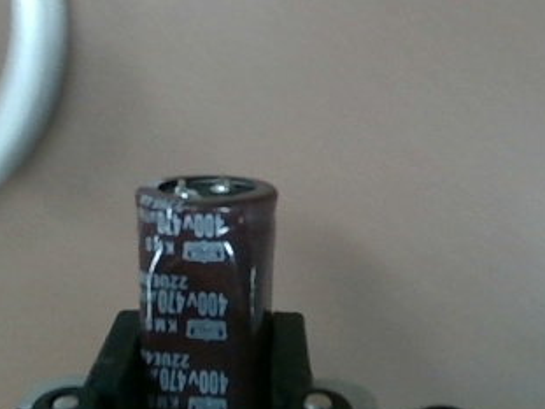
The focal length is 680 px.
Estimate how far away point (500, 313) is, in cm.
26.2
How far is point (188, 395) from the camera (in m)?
0.14
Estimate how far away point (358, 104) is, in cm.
26.1
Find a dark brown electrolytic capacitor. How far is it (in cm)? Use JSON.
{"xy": [204, 223], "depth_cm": 13.3}
